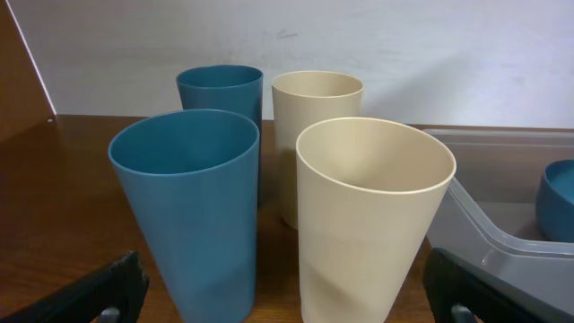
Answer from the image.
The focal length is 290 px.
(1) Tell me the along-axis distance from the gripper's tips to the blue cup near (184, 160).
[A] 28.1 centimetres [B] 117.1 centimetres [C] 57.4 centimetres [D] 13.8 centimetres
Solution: D
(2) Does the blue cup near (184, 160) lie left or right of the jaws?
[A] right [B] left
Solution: B
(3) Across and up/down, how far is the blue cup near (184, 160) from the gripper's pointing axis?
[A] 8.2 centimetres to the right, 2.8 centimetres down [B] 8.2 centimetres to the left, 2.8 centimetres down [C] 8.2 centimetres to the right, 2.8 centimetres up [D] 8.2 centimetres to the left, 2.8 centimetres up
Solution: B
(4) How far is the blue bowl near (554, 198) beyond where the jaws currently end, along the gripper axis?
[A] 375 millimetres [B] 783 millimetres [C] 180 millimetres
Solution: C
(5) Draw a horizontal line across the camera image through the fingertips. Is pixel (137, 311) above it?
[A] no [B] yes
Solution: A
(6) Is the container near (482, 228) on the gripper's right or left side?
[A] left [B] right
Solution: B
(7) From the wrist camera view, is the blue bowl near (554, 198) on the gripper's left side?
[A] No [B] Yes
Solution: A
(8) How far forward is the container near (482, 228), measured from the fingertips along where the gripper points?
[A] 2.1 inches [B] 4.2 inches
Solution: B
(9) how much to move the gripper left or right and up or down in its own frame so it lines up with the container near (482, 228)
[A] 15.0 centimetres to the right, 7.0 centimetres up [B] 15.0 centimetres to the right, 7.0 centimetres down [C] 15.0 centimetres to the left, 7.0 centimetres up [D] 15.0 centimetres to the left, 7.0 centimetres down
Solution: B
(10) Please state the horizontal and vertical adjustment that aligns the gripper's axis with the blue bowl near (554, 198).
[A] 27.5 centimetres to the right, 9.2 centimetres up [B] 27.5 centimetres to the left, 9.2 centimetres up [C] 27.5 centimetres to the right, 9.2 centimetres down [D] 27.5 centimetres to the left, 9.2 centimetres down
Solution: C
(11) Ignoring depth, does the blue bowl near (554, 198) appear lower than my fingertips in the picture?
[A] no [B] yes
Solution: A
